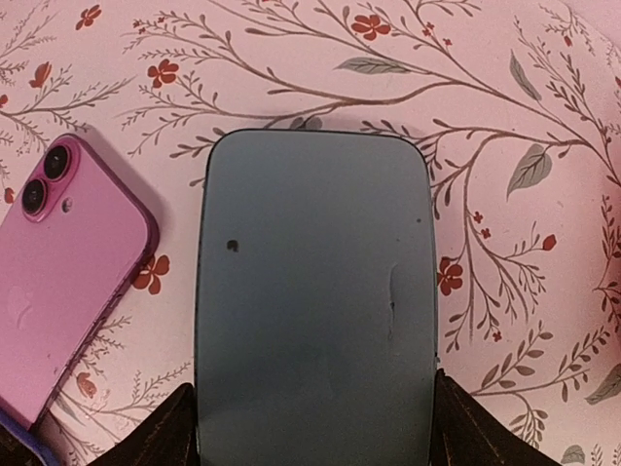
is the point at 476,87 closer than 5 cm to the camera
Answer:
No
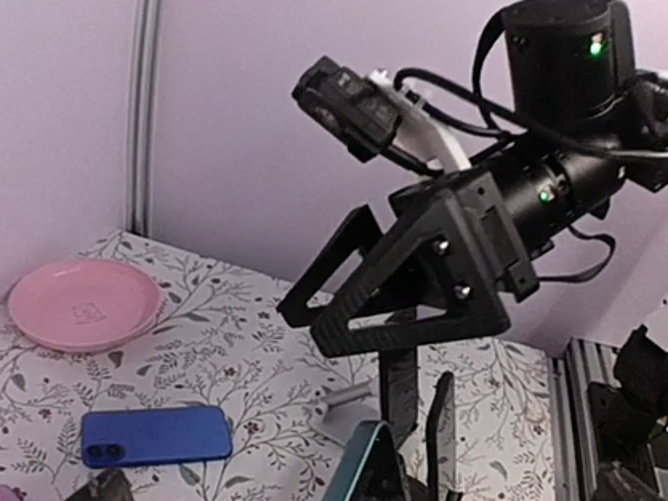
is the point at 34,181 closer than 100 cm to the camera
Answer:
Yes
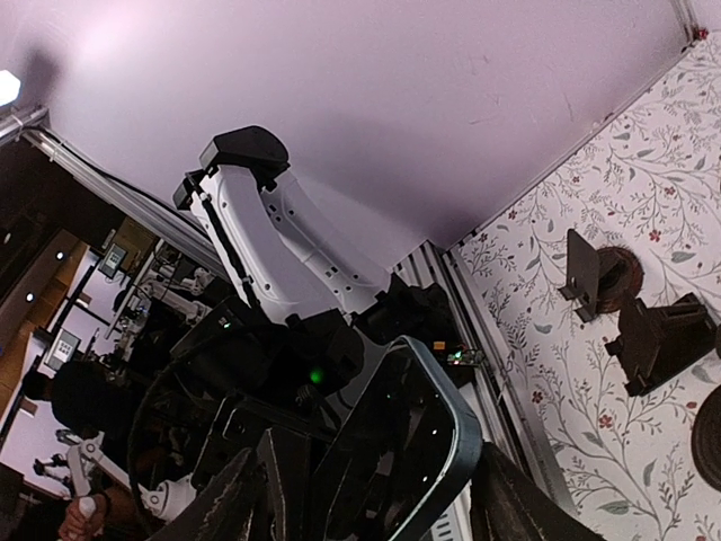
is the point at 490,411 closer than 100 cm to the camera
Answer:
Yes
